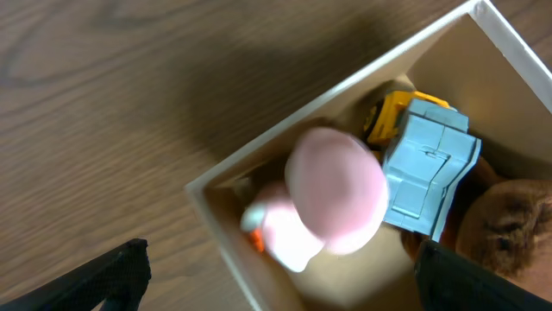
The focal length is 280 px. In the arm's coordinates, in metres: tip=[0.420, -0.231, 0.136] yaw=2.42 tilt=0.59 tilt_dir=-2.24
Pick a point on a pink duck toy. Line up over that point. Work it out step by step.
Pink duck toy: pixel (313, 215)
Where the gripper would land: (281, 228)
Offset right in the image ≈ 0.018 m
Offset up in the image ≈ 0.010 m
Image right, in the arm's axes = (cos(yaw), sin(yaw)) = (cos(2.42), sin(2.42)) = (-0.751, 0.661)
Image up, in the arm's axes = (-sin(yaw), cos(yaw)) = (-0.661, -0.751)
Move = offset right * image right + offset up * image up = 0.018 * (-0.751, 0.661) + 0.010 * (-0.661, -0.751) = (-0.020, 0.004) m
Goal = tip + move = (0.420, -0.231) + (-0.020, 0.004) = (0.400, -0.227) m
Distance to move = sqrt((-0.020)^2 + 0.004^2) = 0.02040 m
Lined up to begin with (within 0.02 m)? 0.02040 >= 0.02, so no
